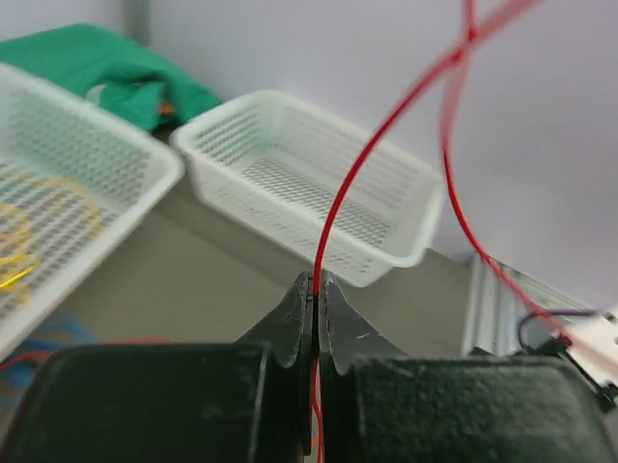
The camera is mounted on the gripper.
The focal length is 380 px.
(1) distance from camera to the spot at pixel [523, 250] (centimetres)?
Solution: 63.5 cm
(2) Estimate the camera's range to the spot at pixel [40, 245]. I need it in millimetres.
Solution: 407 mm
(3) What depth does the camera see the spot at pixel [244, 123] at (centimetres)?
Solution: 61.2 cm
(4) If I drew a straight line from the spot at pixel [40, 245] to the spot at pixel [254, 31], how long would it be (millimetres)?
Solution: 450 mm
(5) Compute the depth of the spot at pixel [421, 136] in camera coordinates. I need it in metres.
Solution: 0.601 m
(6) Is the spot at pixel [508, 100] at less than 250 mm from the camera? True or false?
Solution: false
